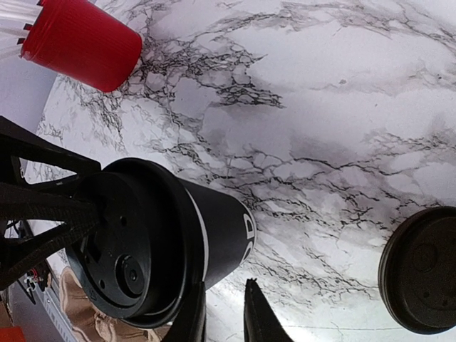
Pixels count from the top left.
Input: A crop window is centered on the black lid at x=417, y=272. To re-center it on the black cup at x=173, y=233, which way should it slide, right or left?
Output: left
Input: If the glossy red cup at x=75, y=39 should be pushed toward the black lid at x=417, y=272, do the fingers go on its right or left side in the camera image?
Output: left
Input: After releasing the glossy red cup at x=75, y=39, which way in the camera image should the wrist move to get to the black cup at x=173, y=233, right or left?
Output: right
